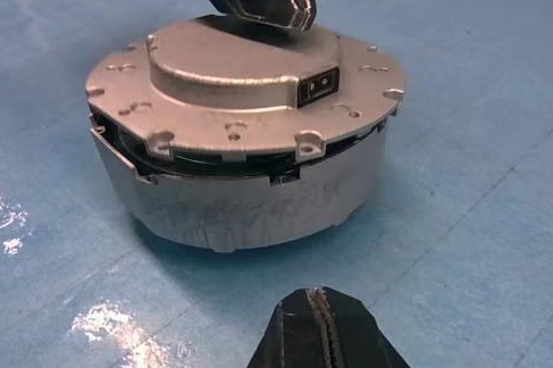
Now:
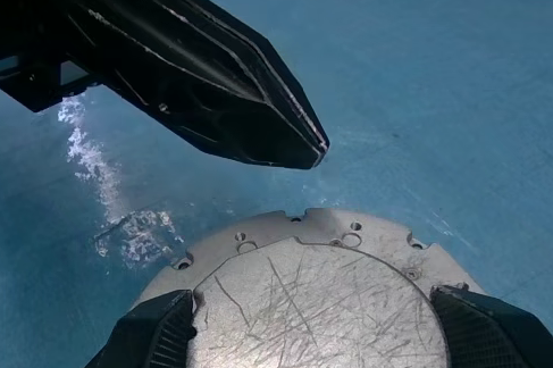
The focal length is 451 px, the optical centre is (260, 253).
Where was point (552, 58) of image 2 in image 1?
out of view
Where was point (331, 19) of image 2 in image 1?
out of view
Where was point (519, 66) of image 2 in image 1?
out of view
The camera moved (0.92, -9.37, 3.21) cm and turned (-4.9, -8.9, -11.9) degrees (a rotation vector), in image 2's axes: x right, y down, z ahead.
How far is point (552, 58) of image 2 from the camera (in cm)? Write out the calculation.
Same point in image 1: out of view, so can't triangulate
Estimated depth ≈ 25.2 cm
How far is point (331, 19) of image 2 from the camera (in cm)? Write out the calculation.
Same point in image 1: out of view, so can't triangulate
Estimated depth ≈ 29.8 cm
